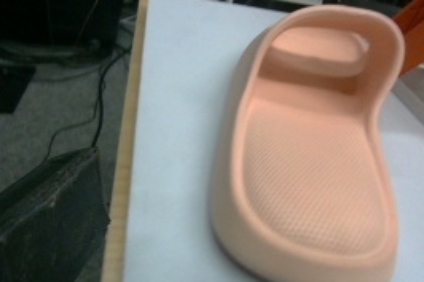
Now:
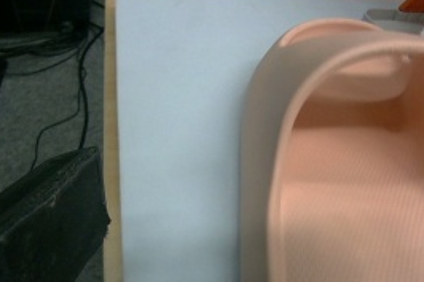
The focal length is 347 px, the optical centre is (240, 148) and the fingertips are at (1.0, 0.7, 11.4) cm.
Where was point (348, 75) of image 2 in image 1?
[315, 54]
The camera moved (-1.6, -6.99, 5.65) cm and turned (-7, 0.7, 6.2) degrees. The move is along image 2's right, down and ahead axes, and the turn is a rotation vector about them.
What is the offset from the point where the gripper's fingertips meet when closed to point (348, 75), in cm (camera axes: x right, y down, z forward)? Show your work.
Match in image 1: (315, 54)
Lens distortion: small
Corrected for the turn = (315, 54) rotated by (7, -0.7, -6.2) degrees = (300, -1)
Shift in y = -1 − 75 = -76 px
Pixels from centre = -1 − 148 = -149 px
Depth = (focal length × move down − pixels from centre × move ahead) ÷ shift = (347 × (-6.99) − (-149) × 5.65) ÷ (-76) = (-2425.53 − (-841.85)) ÷ (-76) = -1583.68 ÷ (-76) = 20.8 cm
Right of the camera = (x − centre x) × depth ÷ focal length = (348 − 240) × 20.8 ÷ 347 = 6.5 cm
Down from the camera = (y − centre y) × depth ÷ focal length = (75 − 148) × 20.8 ÷ 347 = -4.4 cm
From the fingertips = (right, down, depth) − fingertips = (6.5, -4.4, 20.8) − (1.0, 0.7, 11.4) = (5.5, -5.1, 9.4) cm
Between the fingers? no
